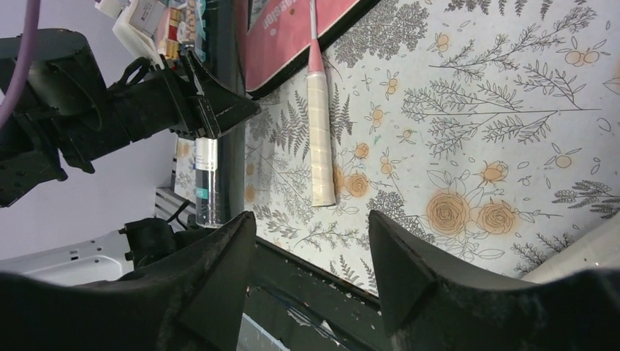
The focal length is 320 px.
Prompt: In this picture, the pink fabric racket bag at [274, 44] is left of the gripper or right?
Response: Left.

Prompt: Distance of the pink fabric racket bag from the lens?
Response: 44.6 cm.

